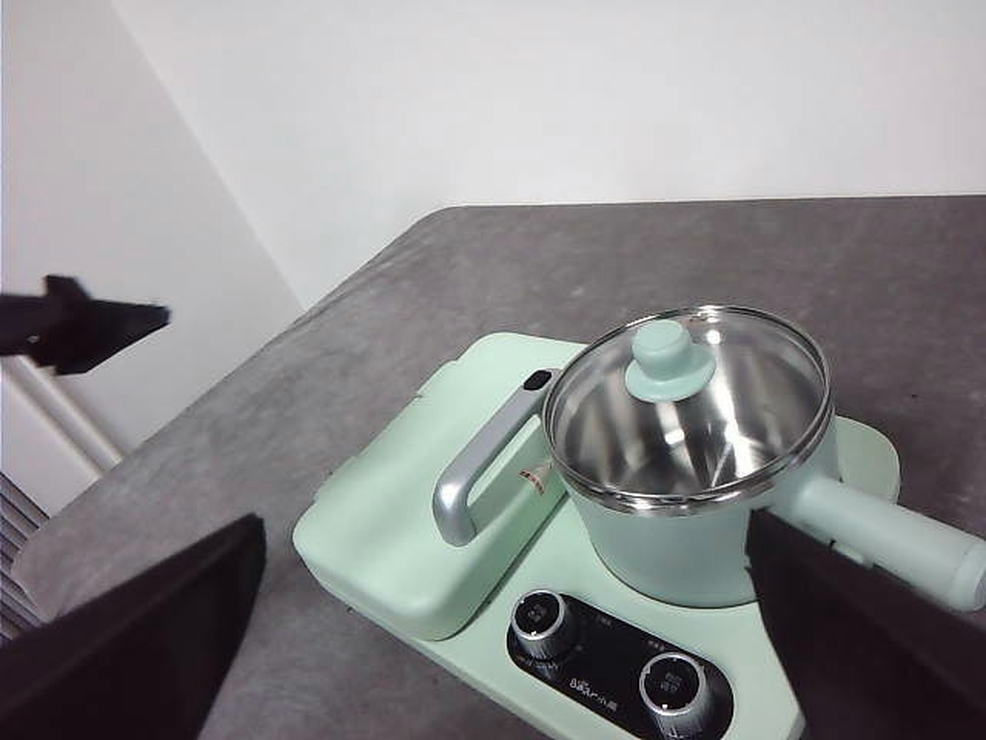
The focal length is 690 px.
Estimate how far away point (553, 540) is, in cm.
45.8
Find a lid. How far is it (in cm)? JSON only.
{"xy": [675, 417], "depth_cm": 40.3}
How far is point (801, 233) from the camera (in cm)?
73.3
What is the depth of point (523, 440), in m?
0.469
